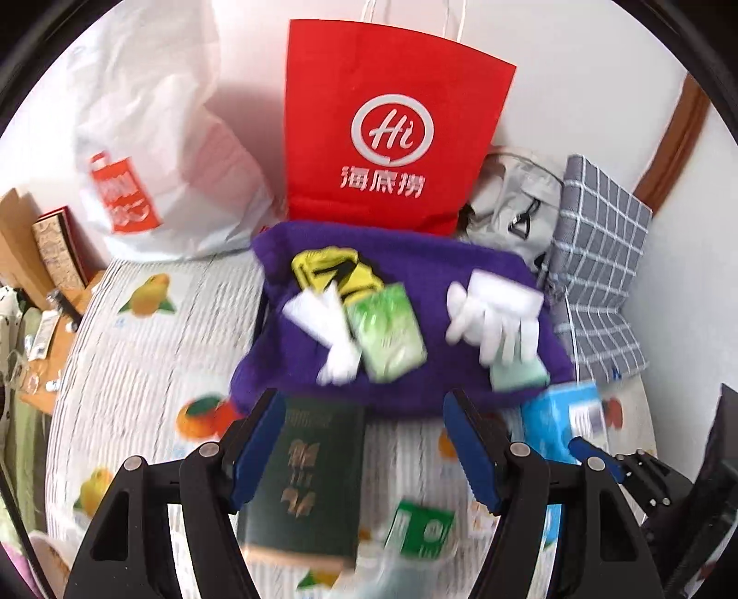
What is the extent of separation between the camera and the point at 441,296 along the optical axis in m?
0.329

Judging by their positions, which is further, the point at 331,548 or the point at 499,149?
the point at 499,149

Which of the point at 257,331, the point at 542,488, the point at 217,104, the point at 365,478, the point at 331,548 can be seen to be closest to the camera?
the point at 542,488

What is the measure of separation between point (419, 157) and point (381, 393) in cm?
24.9

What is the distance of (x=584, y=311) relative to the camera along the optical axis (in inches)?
13.78

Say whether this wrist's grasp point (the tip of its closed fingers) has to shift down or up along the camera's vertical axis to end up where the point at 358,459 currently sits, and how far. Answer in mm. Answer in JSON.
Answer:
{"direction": "down", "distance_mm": 56}

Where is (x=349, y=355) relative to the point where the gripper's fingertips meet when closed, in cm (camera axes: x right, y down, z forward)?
(-1.3, -0.5, 11.2)

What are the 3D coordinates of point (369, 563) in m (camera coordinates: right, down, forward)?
(0.004, 0.199, 0.168)

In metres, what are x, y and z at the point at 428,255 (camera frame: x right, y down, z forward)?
(0.081, -0.082, 0.346)

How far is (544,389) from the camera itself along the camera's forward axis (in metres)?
0.242

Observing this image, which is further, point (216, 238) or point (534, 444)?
point (216, 238)

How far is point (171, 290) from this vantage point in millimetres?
276

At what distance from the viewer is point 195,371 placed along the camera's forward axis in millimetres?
237

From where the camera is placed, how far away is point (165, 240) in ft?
0.810

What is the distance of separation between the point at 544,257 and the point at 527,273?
0.163ft

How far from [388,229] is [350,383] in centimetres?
20.7

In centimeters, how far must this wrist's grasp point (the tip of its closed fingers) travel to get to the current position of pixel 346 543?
10.4

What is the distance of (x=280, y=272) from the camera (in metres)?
0.281

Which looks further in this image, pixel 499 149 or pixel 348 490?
pixel 499 149

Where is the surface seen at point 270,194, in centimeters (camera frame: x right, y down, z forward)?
(-12.1, -16.2, 32.4)

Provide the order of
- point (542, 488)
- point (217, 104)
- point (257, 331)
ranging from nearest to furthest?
1. point (542, 488)
2. point (257, 331)
3. point (217, 104)

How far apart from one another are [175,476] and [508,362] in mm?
293

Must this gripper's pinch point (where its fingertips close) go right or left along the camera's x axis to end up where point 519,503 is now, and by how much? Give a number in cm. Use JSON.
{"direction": "right", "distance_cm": 3.8}

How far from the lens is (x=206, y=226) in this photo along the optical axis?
0.853 ft

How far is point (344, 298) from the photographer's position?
271 millimetres

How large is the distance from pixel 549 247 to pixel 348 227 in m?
0.281

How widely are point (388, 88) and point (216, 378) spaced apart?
0.322 meters
